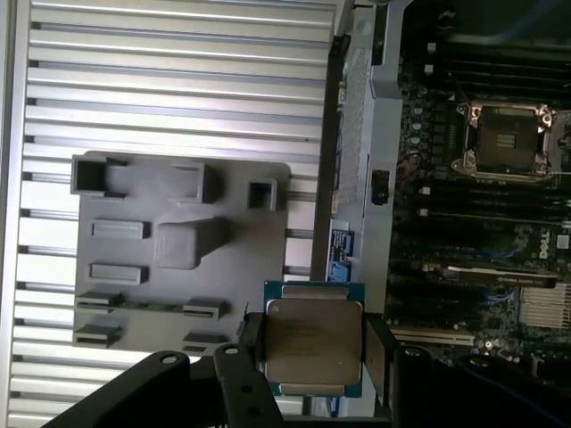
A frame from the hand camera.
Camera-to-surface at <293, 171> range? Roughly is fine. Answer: 370 millimetres
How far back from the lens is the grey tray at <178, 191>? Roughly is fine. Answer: 366 millimetres
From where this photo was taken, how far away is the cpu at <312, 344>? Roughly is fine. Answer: 157 millimetres
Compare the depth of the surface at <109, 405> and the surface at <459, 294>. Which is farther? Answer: the surface at <459, 294>
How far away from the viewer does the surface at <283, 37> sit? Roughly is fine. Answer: 365 millimetres
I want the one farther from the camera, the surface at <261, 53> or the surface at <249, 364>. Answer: the surface at <261, 53>
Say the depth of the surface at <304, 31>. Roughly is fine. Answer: 364 millimetres
